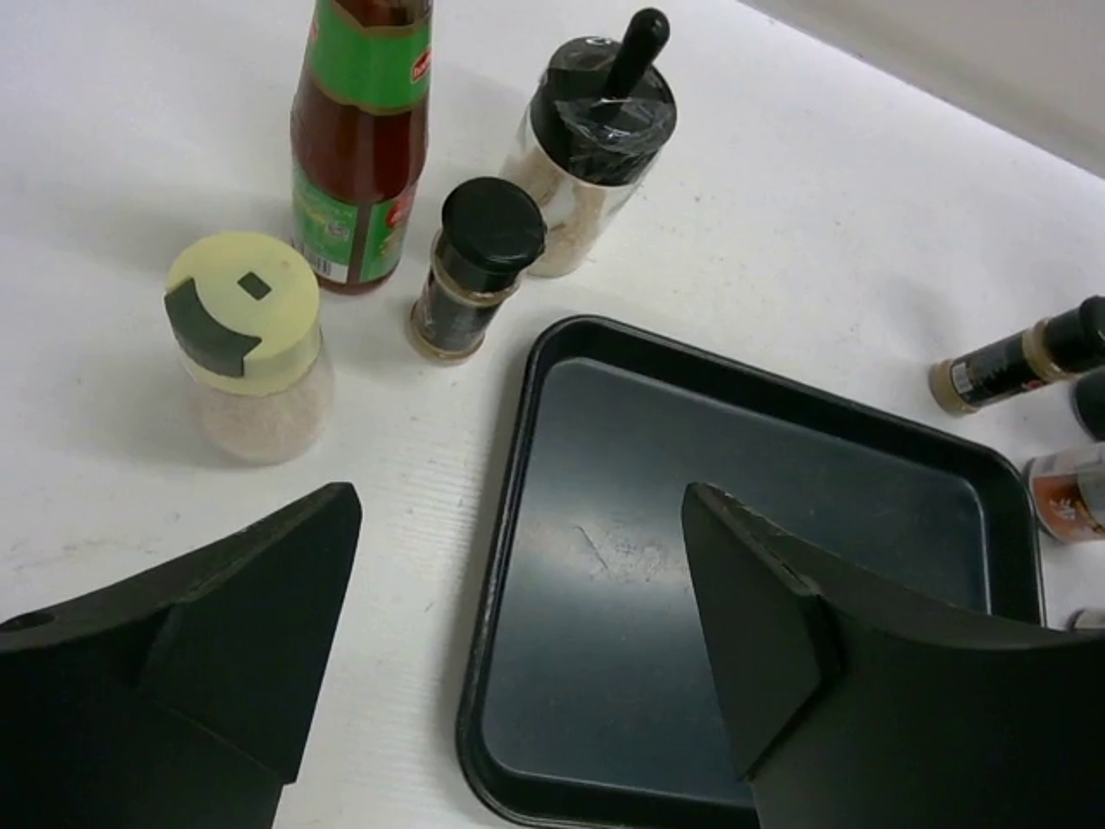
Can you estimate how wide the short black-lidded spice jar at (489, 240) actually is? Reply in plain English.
It's about 1.4 in across.
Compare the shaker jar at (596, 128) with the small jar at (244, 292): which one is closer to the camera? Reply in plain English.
Should be the small jar.
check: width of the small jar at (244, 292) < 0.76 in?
No.
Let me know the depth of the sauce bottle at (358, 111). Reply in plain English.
It's roughly 8.9 in from the lens.
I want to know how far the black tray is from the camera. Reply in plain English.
Maybe 12.4 in.
